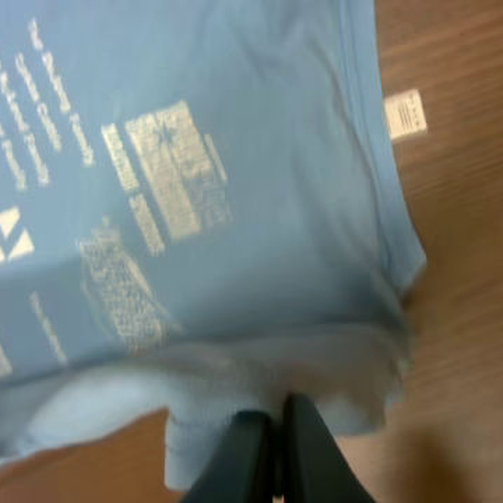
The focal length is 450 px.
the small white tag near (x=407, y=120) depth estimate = 29 centimeters
